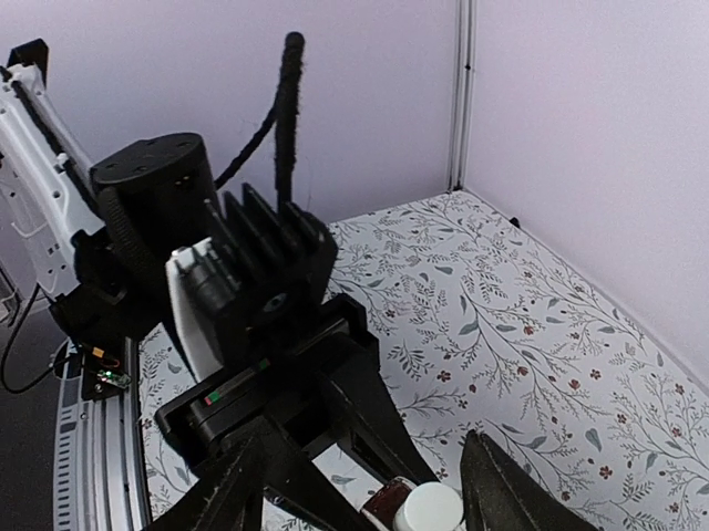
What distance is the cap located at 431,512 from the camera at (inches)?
Roughly 3.1 inches.
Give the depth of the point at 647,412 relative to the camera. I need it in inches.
Roughly 14.2 inches.
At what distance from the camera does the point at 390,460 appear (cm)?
About 11.8 centimeters.
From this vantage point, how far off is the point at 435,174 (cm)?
The depth is 85.5 centimeters.
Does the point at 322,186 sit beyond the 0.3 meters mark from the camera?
Yes
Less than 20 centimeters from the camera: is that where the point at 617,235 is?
No
